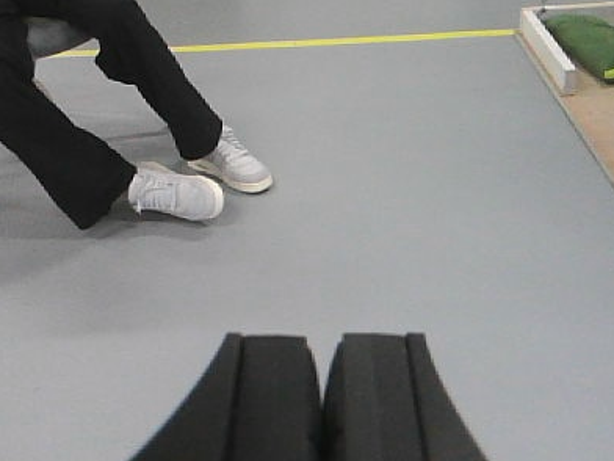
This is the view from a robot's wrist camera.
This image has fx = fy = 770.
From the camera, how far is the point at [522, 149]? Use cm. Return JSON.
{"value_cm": 194.0}
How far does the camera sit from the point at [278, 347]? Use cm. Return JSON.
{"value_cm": 13.7}
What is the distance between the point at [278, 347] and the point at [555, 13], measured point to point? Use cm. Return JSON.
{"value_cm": 260.6}
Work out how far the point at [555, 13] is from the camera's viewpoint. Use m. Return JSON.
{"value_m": 2.501}
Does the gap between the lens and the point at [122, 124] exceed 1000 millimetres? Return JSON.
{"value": true}
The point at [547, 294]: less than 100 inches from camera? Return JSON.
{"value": true}
